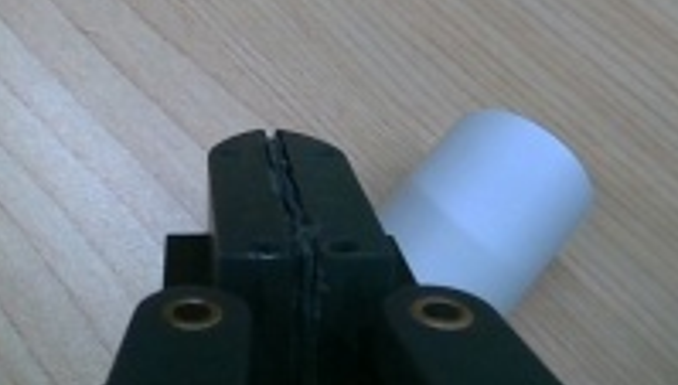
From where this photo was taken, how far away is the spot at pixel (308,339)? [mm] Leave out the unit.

81

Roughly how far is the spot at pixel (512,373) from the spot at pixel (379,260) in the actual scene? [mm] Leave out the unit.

19

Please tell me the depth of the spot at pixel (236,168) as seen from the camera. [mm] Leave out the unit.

95

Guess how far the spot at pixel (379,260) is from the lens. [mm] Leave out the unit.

80

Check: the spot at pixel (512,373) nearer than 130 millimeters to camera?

yes

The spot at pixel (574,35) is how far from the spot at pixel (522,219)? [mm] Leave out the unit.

71

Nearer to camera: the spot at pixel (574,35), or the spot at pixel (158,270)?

spot at pixel (158,270)

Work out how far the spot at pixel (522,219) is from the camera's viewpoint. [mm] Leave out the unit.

101

